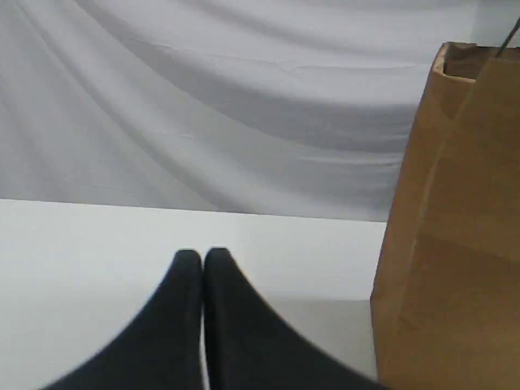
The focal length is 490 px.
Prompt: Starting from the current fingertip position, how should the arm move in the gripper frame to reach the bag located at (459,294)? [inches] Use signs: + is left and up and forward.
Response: (-7.2, -5.2, 7.3)

